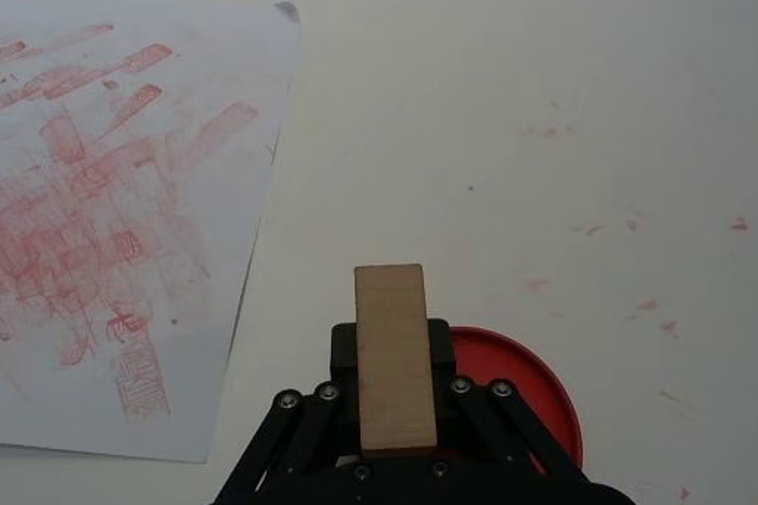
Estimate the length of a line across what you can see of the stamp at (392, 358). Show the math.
Actual size ≈ 1.8 cm
Opposite edges: (358, 360), (430, 357)
Apparent size = √((430 − 358)² + (360 − 357)²) = 72 px
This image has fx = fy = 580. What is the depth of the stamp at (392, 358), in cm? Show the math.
Depth = focal length × actual size ÷ apparent size = 580 × 1.8 ÷ 72 = 14.5 cm
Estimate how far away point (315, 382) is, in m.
0.181
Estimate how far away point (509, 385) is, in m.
0.144
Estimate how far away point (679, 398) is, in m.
0.187
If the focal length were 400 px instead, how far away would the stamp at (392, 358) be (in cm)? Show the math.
Depth = focal length × actual size ÷ apparent size = 400 × 1.8 ÷ 72 = 10.0 cm
